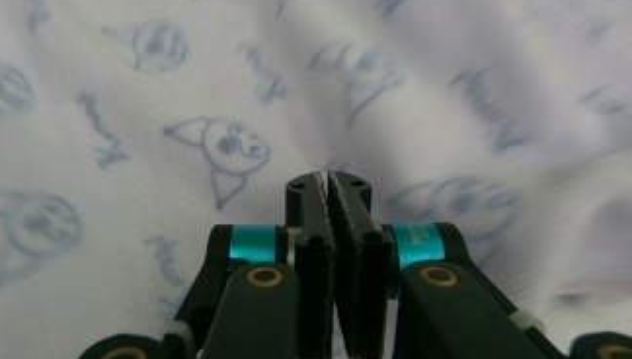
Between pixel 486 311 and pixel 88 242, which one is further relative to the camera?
pixel 88 242

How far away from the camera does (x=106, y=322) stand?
0.10 metres

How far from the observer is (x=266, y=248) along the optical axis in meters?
0.09

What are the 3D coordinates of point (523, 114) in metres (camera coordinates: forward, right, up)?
(0.143, 0.066, 0.021)

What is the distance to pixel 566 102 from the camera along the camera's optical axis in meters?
0.15

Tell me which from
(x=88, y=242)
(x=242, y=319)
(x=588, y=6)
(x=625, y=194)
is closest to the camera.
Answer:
(x=242, y=319)

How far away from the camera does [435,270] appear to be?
0.07m

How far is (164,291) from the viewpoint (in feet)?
0.35

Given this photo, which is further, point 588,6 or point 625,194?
point 588,6

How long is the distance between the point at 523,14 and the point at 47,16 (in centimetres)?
16.9

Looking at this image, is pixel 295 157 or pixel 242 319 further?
pixel 295 157

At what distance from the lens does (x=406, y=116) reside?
138 millimetres

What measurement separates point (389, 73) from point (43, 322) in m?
0.12

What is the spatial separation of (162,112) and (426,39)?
0.09m

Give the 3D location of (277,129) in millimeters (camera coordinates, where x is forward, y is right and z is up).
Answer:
(131, -12, 15)

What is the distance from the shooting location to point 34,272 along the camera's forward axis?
0.10 metres

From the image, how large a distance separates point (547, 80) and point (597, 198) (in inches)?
1.69

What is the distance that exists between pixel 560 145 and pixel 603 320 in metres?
0.06

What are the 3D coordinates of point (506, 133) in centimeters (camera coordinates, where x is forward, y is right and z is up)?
(13.9, 5.9, 1.4)

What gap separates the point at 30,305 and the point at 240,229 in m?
0.06

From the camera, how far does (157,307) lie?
105mm

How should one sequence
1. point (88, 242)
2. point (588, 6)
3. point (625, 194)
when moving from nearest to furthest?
point (88, 242) < point (625, 194) < point (588, 6)

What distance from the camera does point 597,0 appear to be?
16.9 centimetres
